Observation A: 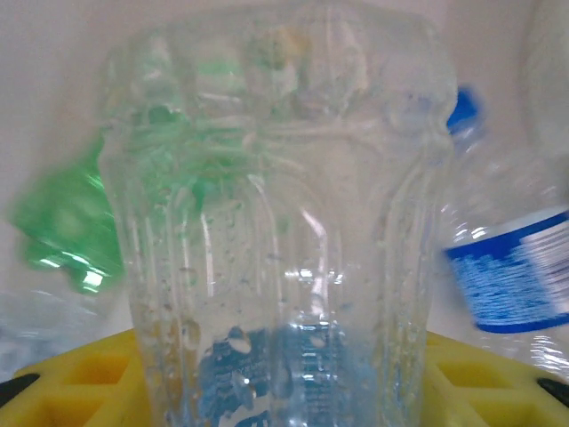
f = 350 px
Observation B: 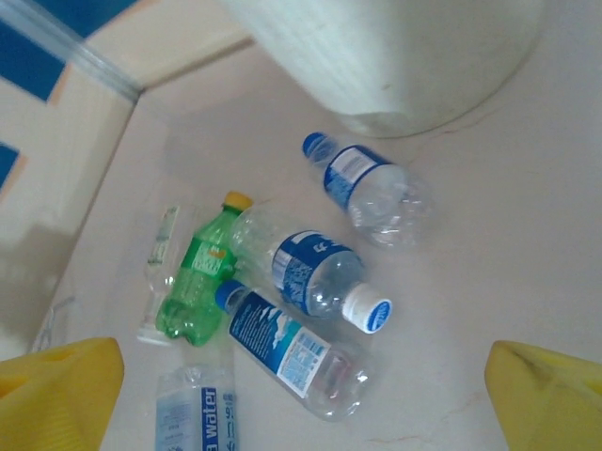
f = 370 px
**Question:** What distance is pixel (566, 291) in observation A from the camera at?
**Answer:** 13.9 centimeters or so.

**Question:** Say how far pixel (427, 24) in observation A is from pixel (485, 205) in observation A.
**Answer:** 11.4 centimeters or so.

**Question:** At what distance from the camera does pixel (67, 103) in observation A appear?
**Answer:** Maybe 21.3 centimeters.

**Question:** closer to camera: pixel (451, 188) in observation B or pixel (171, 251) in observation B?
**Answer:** Pixel (451, 188) in observation B is in front.

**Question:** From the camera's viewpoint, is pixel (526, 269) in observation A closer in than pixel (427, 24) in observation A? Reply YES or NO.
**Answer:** YES.

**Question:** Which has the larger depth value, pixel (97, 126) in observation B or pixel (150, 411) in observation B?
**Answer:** Pixel (97, 126) in observation B is farther.

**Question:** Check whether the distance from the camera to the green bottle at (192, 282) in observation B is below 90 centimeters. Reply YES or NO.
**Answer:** YES.

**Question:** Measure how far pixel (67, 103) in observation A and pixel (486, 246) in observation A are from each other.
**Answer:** About 24.4 centimeters.

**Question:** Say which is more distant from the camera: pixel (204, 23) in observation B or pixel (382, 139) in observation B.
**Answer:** Pixel (204, 23) in observation B.

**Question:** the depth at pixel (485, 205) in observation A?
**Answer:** I'd estimate 19.8 centimeters.

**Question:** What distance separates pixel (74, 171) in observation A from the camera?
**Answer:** About 15.4 centimeters from the camera.

